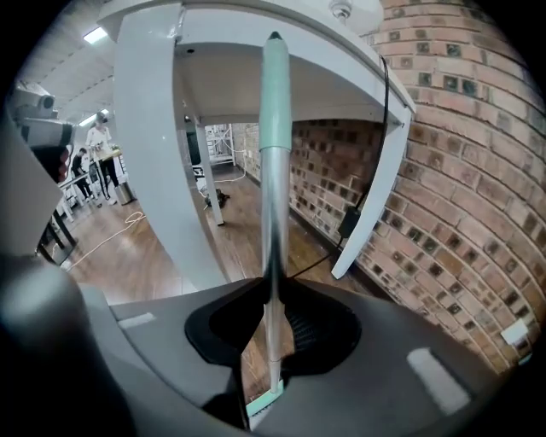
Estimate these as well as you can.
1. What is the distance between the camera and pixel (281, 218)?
The range from the camera to pixel (281, 218) is 3.7 inches.
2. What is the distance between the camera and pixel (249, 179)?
The range from the camera to pixel (249, 179) is 72.9 inches.
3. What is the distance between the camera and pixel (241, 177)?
The range from the camera to pixel (241, 177) is 75.2 inches.
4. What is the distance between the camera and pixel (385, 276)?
The range from the camera to pixel (385, 276) is 16.9 inches.
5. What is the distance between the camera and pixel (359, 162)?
The range from the camera to pixel (359, 162) is 17.6 inches.
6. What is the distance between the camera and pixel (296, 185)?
The range from the camera to pixel (296, 185) is 35.0 inches.
